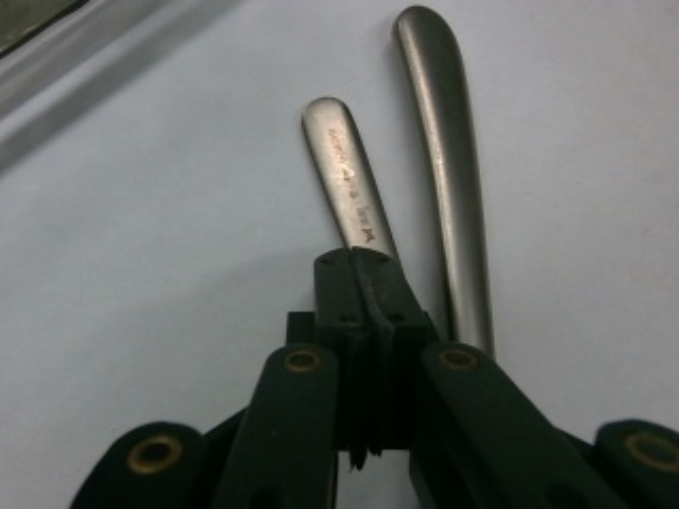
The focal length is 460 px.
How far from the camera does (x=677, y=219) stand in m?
0.12

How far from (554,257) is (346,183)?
0.06 m

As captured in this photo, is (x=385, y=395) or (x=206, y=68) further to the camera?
(x=206, y=68)

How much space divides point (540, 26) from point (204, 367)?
4.90 inches

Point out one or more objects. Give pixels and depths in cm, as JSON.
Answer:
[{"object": "fork", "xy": [351, 181], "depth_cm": 10.9}, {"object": "table knife", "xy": [446, 138], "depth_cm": 11.5}]

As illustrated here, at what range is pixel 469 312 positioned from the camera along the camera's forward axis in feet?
0.36

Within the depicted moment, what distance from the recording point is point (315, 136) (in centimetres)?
11.5

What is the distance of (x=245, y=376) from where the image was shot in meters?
0.11

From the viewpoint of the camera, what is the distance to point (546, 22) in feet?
0.42

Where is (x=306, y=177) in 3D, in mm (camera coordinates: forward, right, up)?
(115, -8, 19)

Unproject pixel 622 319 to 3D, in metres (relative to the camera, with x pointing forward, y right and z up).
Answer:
(0.117, 0.070, -0.016)

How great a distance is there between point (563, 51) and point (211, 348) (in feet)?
0.39

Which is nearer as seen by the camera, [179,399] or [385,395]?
[385,395]

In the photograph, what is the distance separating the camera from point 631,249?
12.0cm

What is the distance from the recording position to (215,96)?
0.380 ft

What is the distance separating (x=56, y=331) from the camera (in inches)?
4.12

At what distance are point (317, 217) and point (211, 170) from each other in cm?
2.9
